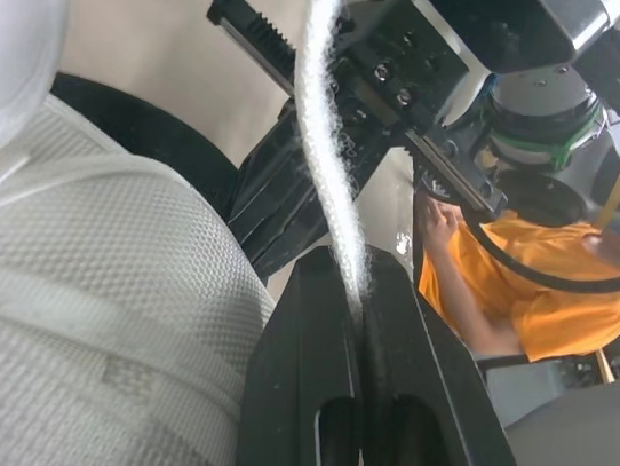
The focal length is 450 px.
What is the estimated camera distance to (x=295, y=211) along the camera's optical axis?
0.398 feet

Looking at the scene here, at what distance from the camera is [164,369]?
0.069 metres

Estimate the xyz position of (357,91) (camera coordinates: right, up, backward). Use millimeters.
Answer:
(14, 41, -131)

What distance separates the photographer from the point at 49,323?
0.210 ft

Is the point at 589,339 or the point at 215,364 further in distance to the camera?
the point at 589,339

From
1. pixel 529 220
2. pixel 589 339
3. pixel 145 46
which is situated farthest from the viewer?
pixel 589 339

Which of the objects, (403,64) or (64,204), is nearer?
(64,204)

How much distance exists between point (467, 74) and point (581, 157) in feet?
0.578

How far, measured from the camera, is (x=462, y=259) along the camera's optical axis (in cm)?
97.0

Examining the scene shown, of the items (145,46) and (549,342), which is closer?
(145,46)

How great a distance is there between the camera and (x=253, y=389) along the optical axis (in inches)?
2.37

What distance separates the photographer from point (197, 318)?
0.257 ft

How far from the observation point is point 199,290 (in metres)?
0.082

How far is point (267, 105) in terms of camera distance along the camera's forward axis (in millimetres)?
228

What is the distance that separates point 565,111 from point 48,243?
0.783 ft

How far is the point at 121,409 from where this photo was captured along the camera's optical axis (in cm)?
6.3

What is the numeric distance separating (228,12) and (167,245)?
10.5 cm

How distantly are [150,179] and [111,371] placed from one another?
0.133 ft

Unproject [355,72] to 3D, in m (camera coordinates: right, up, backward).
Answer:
(0.013, 0.045, -0.128)

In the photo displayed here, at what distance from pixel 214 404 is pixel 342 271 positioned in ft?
0.098

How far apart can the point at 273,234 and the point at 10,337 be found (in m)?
0.068

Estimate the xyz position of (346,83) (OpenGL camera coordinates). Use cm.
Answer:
(1.0, 4.3, -13.0)

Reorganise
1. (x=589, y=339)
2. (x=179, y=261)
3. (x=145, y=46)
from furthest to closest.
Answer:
(x=589, y=339) > (x=145, y=46) > (x=179, y=261)
